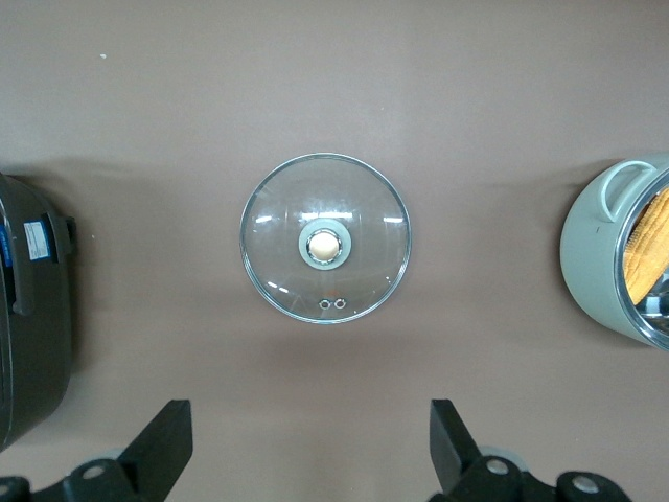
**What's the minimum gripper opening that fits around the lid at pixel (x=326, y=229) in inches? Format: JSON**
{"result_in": 9.3}

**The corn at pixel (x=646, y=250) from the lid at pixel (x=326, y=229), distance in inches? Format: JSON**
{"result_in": 15.8}

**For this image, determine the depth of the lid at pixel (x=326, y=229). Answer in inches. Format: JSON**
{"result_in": 20.8}

